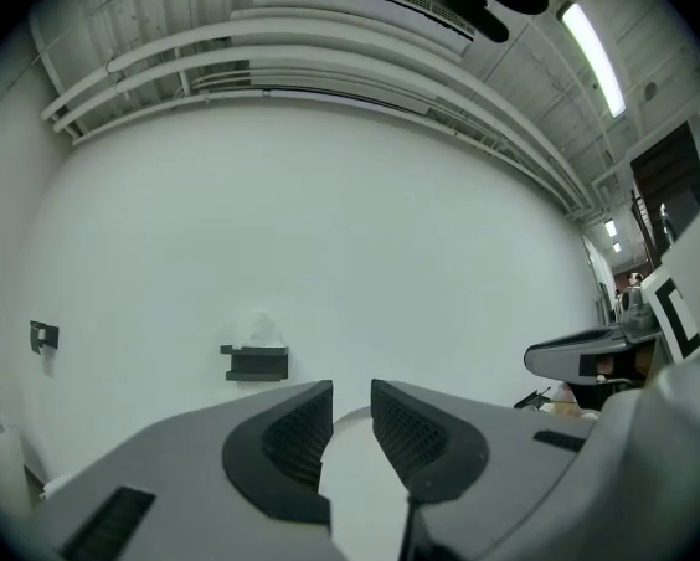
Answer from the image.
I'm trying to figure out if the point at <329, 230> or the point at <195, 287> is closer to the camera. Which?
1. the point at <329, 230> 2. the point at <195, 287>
2
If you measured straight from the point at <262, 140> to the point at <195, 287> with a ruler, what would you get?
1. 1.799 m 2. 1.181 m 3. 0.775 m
3
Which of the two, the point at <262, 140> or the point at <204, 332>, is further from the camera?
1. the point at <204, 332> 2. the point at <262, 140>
2
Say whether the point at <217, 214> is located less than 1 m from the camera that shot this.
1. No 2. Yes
2
